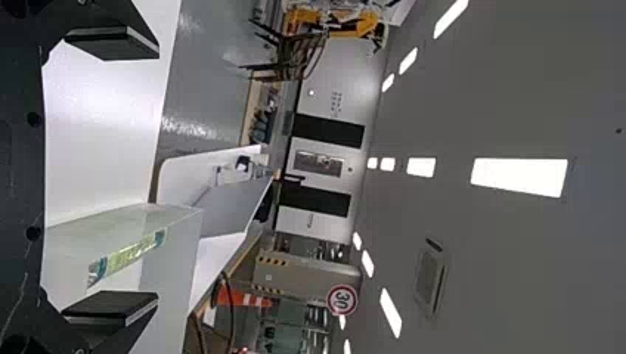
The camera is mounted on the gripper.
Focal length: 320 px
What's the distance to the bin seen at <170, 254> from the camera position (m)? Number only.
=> 0.53
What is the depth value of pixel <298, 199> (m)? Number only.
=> 7.60
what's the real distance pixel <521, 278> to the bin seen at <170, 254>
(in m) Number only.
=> 2.40
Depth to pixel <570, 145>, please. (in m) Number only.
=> 1.97
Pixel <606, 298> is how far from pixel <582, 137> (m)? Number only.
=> 0.91
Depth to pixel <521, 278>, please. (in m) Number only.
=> 2.17
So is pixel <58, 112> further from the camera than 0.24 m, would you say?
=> Yes
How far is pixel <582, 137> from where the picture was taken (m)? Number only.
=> 1.90
